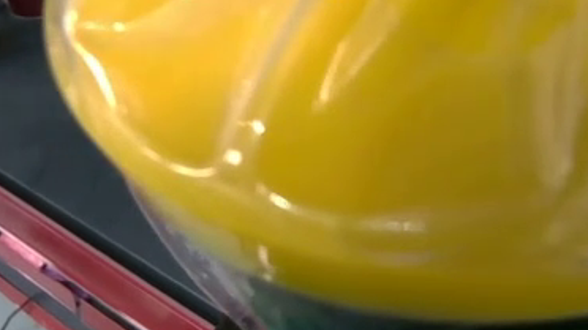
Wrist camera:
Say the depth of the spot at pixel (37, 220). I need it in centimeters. 40.7 centimeters.
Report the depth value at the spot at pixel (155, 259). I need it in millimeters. 359 millimeters.
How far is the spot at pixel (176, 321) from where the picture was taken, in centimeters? 33.4 centimeters.
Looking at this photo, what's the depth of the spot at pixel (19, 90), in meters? 0.509 meters.
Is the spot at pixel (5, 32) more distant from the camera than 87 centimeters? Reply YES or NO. NO.
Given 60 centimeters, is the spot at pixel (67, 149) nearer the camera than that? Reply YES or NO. YES.
